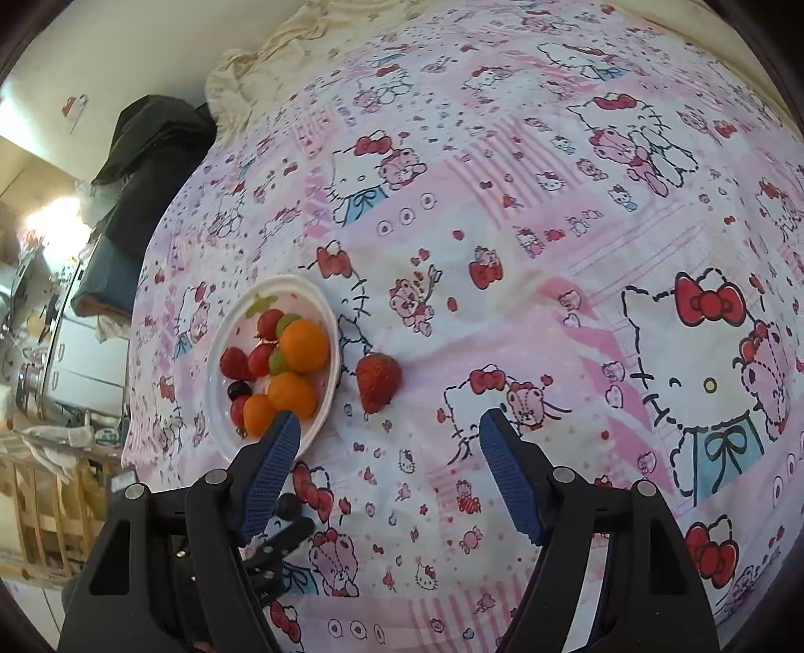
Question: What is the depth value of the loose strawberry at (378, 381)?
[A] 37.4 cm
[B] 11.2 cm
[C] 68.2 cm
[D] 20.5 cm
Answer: D

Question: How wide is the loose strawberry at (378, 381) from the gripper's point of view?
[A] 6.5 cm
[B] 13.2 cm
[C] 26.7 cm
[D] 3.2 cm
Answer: D

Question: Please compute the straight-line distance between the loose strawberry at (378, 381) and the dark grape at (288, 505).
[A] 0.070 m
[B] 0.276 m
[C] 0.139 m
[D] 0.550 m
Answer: C

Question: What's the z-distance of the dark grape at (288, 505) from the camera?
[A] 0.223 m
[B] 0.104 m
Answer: A

